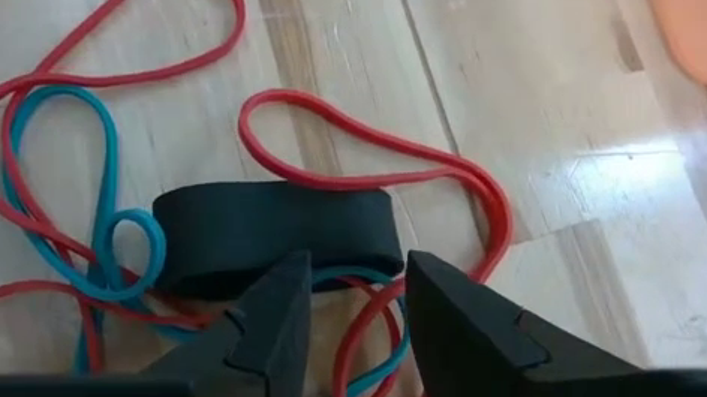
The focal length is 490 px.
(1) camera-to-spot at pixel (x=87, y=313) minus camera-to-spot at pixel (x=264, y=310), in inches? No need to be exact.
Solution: Around 1 inch deeper.
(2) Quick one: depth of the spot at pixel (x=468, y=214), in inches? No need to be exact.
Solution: Maybe 5 inches.
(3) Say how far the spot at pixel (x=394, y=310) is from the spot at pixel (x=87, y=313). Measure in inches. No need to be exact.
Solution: About 3 inches.
